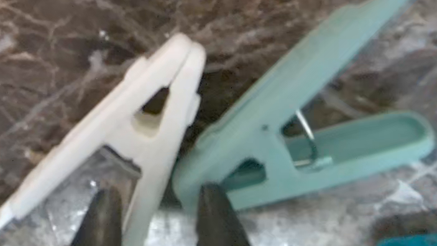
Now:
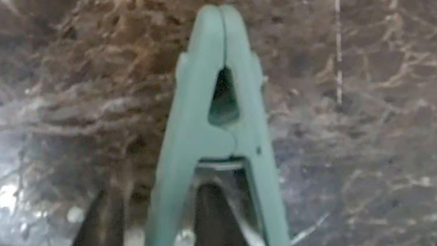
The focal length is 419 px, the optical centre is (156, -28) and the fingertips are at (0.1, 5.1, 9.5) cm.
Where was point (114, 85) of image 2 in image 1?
[245, 18]
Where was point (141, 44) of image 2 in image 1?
out of view
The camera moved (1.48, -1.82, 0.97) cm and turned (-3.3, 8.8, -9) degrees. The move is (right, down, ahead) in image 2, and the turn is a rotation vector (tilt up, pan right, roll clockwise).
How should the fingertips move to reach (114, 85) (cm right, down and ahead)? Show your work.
Same point in image 1: (245, 18)
Lens distortion: small
Without the rotation = (245, 18) rotated by (3.3, -8.8, 9) degrees = (173, 1)
Shift in y = 1 - 85 = -84 px
Pixels from centre = 1 - (-28) = 29 px
Depth = (focal length * move down - pixels from centre * move ahead) / shift = (419 * (-1.82) - 29 * 0.97) / (-84) = (-762.58 - 28.13) / (-84) = -790.71 / (-84) = 9.4 cm
Right of the camera = (x - centre x) * depth / focal length = (114 - 156) * 9.4 / 419 = -0.9 cm
Down from the camera = (y - centre y) * depth / focal length = (85 - (-28)) * 9.4 / 419 = 2.5 cm
Offset = (right, down, depth) - fingertips = (-0.9, 2.5, 9.4) - (0.1, 5.1, 9.5) = (-1.0, -2.6, -0.1) cm
Would closing now pinch that exact spot? no
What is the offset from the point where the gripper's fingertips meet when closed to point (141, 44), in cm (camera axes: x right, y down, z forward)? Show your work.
Same point in image 1: out of view, so can't triangulate
Depth ~ 9.9 cm
Right of the camera = (x - centre x) * depth / focal length = (141 - 156) * 9.9 / 419 = -0.4 cm
Down from the camera = (y - centre y) * depth / focal length = (44 - (-28)) * 9.9 / 419 = 1.7 cm
Offset = (right, down, depth) - fingertips = (-0.4, 1.7, 9.9) - (0.1, 5.1, 9.5) = (-0.5, -3.4, 0.4) cm
Would closing now pinch that exact spot? no
